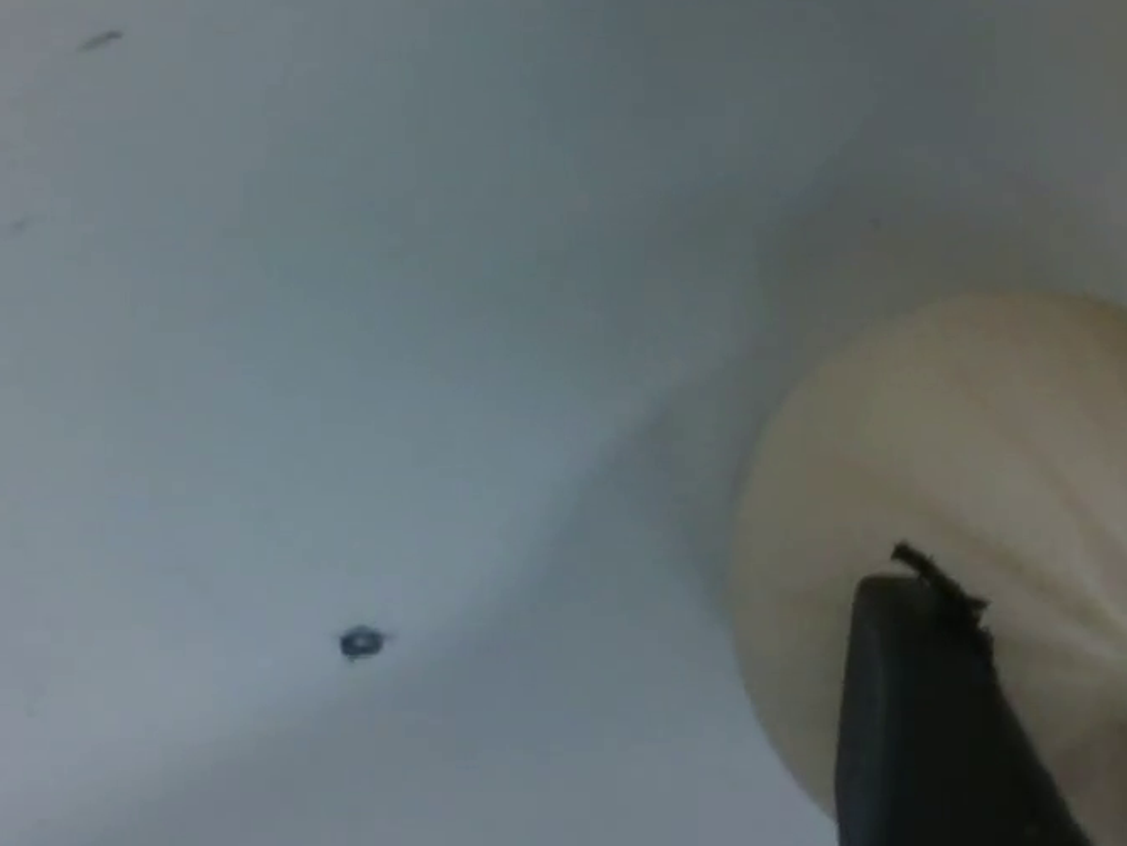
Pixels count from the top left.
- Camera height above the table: 13.7 centimeters
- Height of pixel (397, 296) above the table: 0.0 centimeters
